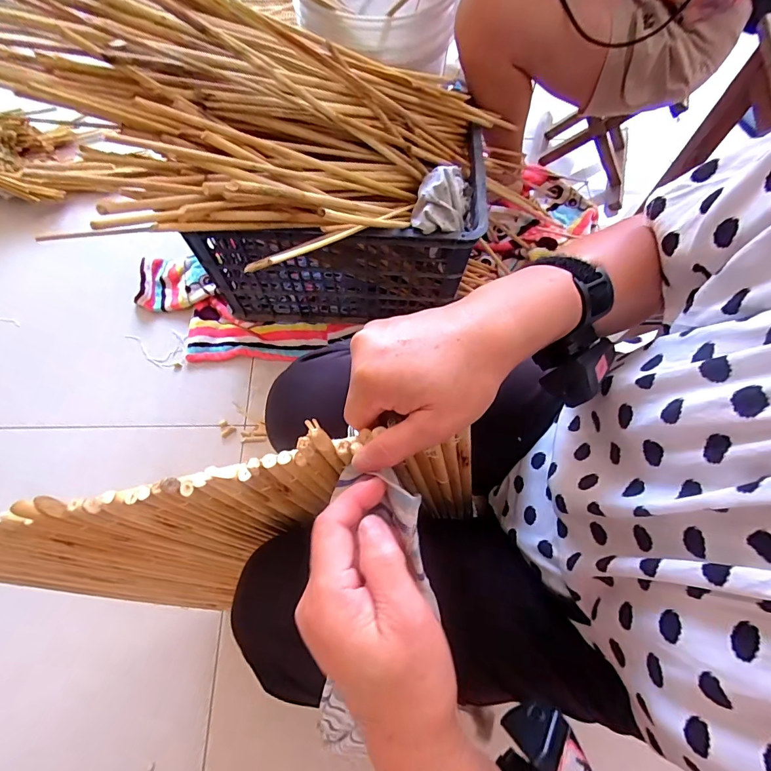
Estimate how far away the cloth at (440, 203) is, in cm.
61.3
